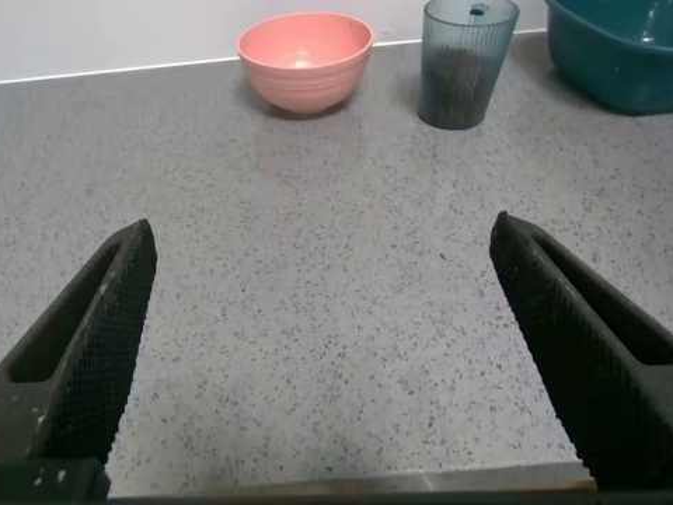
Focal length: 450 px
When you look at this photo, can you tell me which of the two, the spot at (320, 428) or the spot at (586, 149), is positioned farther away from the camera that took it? The spot at (586, 149).
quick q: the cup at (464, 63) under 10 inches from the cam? No.
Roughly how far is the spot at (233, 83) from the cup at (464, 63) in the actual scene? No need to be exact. 11 inches.
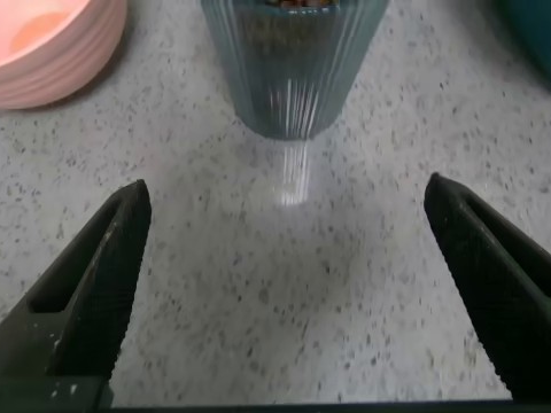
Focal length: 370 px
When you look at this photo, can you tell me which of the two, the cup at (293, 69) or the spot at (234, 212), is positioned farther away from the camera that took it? The spot at (234, 212).
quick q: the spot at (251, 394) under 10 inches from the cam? Yes.
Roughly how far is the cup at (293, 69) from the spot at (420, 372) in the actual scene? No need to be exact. 6 inches.
